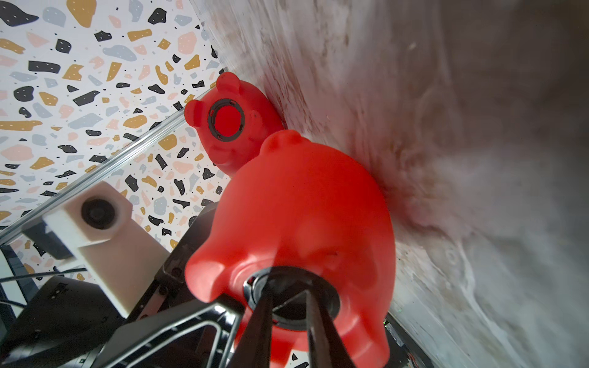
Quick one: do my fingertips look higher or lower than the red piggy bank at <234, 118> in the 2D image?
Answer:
lower
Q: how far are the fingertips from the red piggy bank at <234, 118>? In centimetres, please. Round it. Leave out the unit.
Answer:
20
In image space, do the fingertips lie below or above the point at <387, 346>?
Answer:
above
